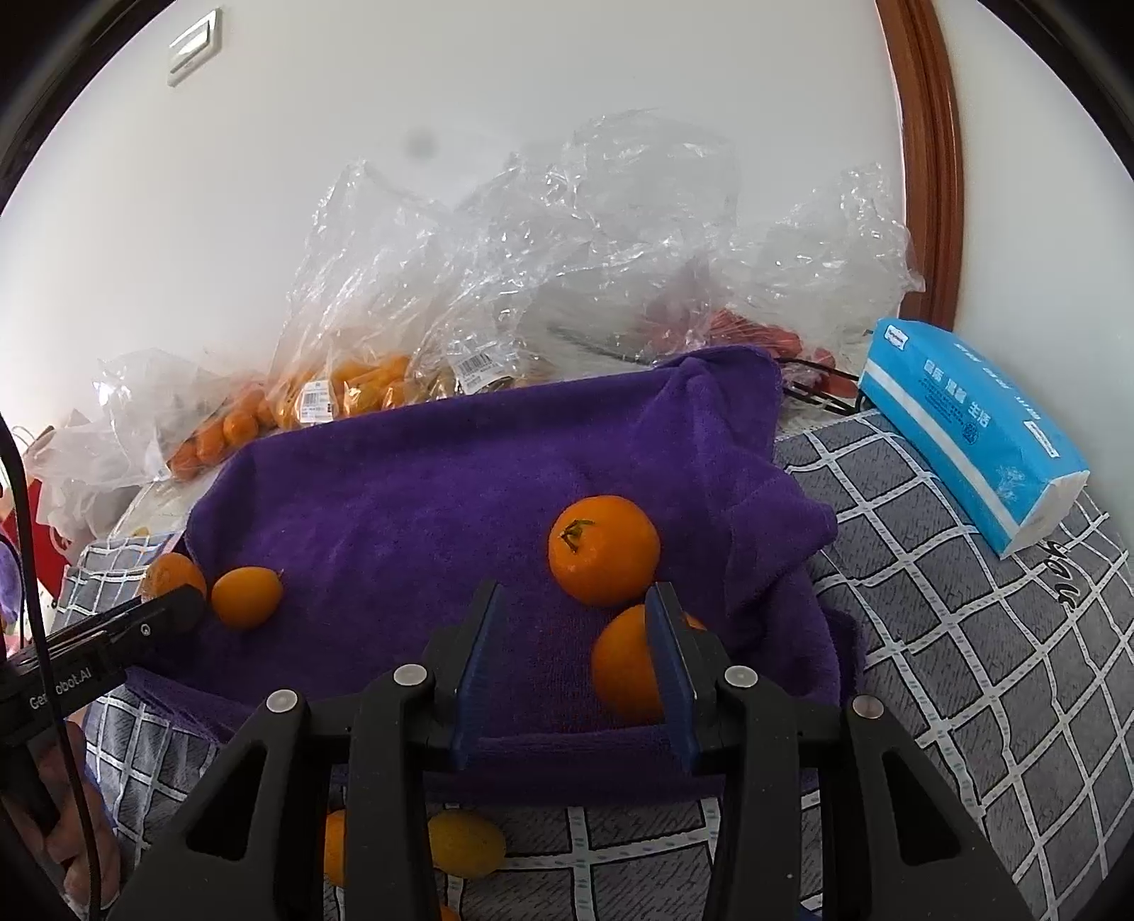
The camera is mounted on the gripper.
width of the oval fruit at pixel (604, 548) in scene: 4.1 centimetres
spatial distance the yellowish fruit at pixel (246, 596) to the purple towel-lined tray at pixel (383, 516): 9.2 centimetres
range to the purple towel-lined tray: 22.9 centimetres
